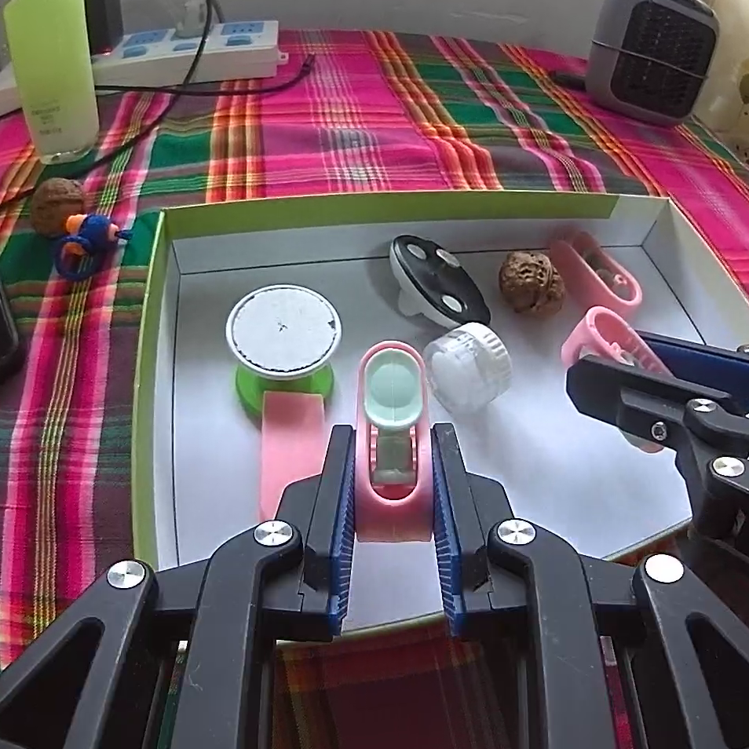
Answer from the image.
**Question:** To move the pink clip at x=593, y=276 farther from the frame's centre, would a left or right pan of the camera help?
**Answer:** left

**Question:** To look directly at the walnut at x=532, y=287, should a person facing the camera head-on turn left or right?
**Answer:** left

